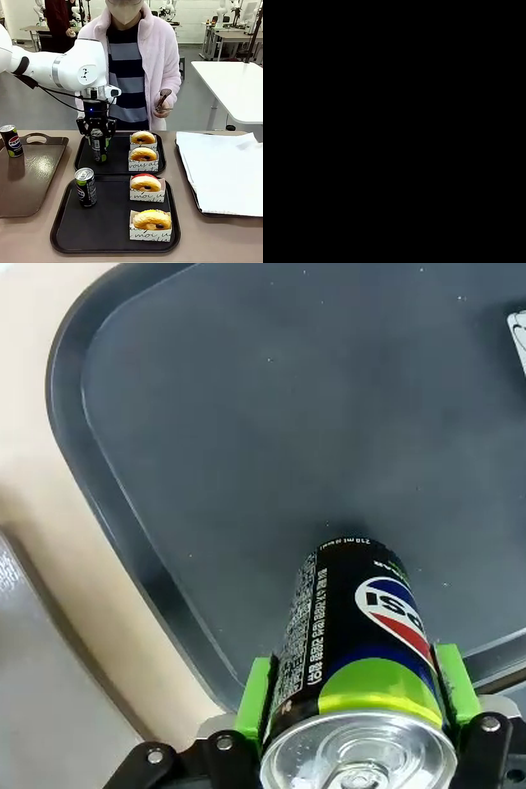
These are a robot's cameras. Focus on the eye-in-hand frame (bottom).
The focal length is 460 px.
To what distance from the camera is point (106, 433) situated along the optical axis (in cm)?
20.8

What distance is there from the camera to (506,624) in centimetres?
22.5

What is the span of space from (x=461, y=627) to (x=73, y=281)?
10.34 inches

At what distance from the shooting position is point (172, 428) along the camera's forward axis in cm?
20.4

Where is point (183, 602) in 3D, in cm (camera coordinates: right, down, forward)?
(-4.2, 3.9, 23.6)

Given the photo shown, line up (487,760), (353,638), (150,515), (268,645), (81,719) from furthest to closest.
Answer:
1. (81,719)
2. (268,645)
3. (150,515)
4. (353,638)
5. (487,760)

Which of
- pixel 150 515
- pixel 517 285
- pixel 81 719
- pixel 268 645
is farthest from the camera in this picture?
pixel 81 719

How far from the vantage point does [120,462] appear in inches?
8.38

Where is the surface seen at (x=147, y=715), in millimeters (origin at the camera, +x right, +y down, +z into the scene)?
(-76, 119, 273)

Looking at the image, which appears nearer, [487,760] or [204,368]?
[487,760]

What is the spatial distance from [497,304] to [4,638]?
1.078 ft

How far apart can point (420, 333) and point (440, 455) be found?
5.5 cm

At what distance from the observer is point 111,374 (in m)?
0.197

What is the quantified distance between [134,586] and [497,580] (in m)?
0.190

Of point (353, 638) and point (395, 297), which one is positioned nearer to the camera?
point (353, 638)

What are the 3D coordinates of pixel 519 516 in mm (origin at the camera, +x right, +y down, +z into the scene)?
(124, -5, 202)

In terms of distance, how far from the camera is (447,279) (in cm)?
16.7

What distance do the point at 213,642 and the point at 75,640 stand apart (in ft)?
0.279

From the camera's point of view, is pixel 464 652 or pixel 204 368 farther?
pixel 464 652

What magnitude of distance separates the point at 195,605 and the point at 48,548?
0.088 m

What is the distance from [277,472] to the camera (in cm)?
20.7

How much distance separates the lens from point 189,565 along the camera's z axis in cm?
22.9

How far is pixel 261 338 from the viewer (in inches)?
7.32
